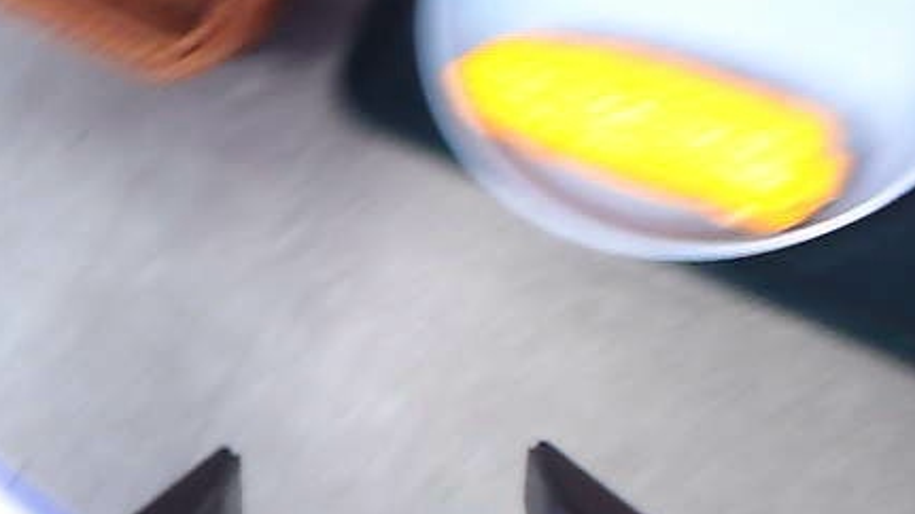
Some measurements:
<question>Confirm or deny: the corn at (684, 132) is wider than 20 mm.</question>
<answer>yes</answer>
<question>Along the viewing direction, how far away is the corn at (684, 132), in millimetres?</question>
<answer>307 mm</answer>
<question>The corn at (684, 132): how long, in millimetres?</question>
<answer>135 mm</answer>
